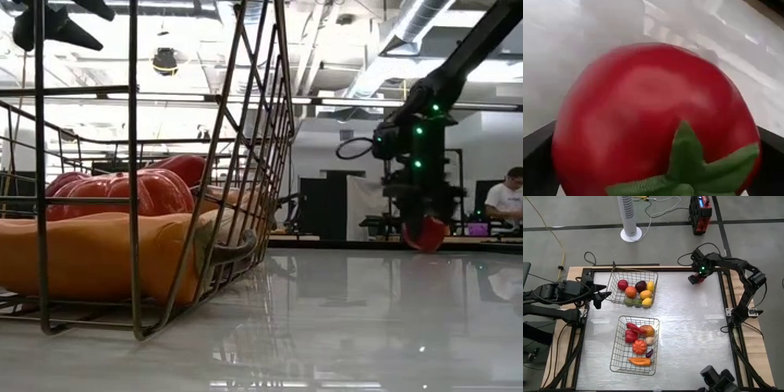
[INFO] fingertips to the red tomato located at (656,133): 4.7cm
